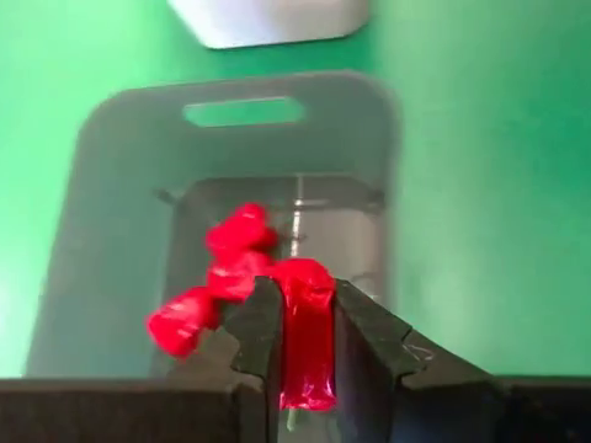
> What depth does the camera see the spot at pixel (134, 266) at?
Around 21.2 cm.
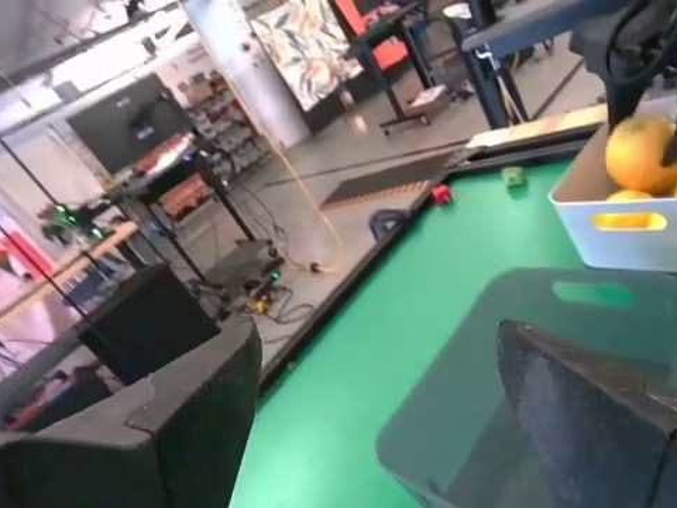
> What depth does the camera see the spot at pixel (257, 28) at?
Around 554.9 cm.
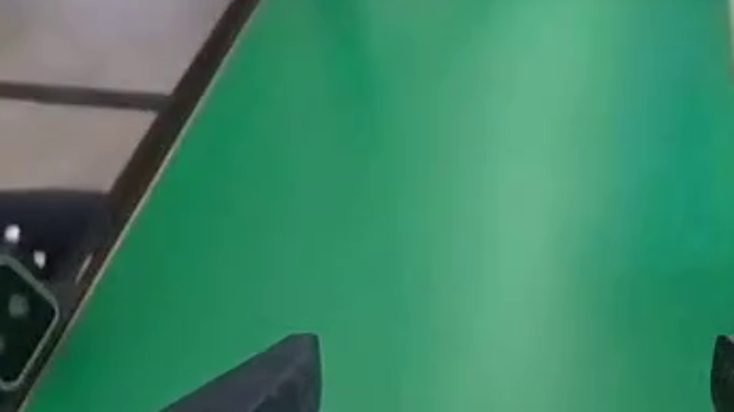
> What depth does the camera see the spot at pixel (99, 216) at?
Around 38.1 cm.
